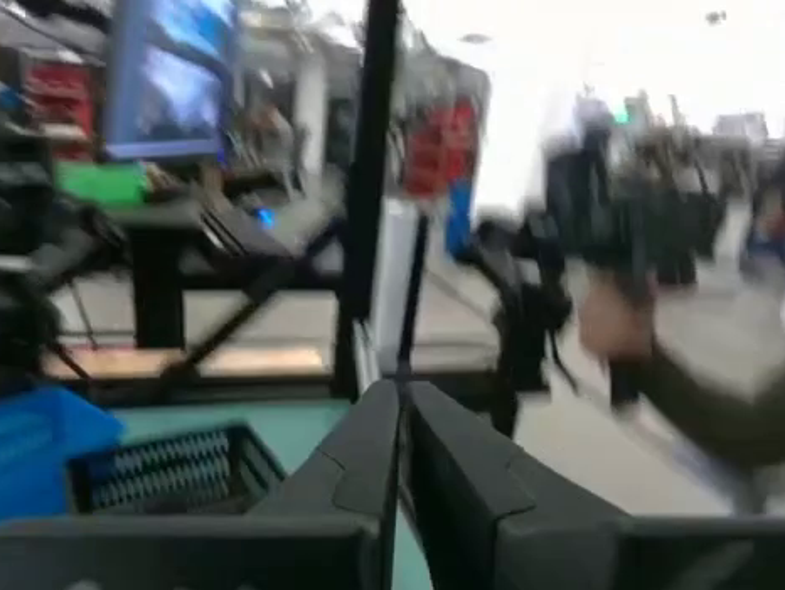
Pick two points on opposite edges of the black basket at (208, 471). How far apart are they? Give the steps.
True size ~ 16.7 cm
Edges: (68, 469), (282, 469)
Apparent size = 282 - 68 = 214 px
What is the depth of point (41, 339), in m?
0.549
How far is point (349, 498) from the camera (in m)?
0.061
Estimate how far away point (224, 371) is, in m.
0.661
